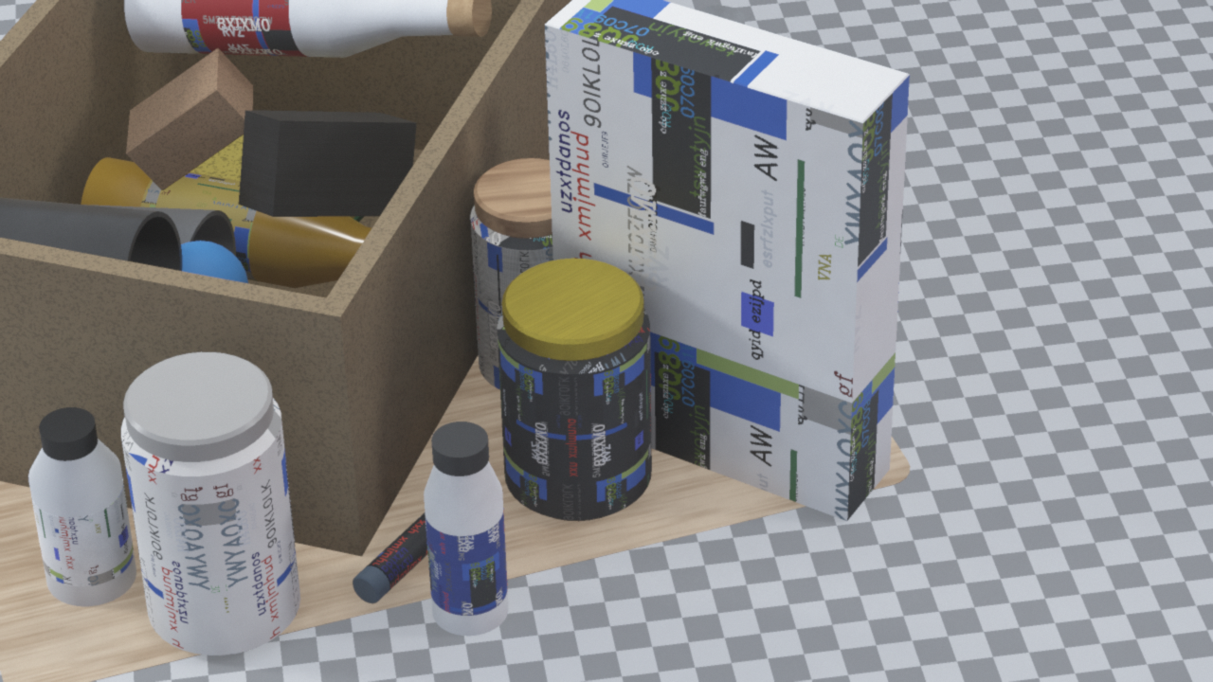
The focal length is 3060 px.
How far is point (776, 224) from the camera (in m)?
1.64
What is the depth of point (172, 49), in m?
1.93
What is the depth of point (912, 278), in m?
1.92
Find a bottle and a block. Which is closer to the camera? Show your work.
Bottle: pixel (465, 532), depth ≈ 162.4 cm
Block: pixel (323, 162), depth ≈ 184.3 cm
Comparison: 162.4 < 184.3
Answer: bottle
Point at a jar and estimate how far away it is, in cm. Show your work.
Position in the image: (575, 389)
Edge pixels: (571, 258), (578, 520)
Size in the image = √((578 − 571)² + (520 − 258)²) = 262 px
Physical size ≈ 14.9 cm
Depth = focal length × physical size ÷ size in the image = 3060 × 14.9 ÷ 262 = 174.0 cm
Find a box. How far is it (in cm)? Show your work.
Position in the image: (740, 233)
Edge pixels: (552, 250), (899, 267)
Size in the image = √((899 − 552)² + (267 − 250)²) = 347 px
Physical size ≈ 20.3 cm
Depth = focal length × physical size ÷ size in the image = 3060 × 20.3 ÷ 347 = 179.0 cm
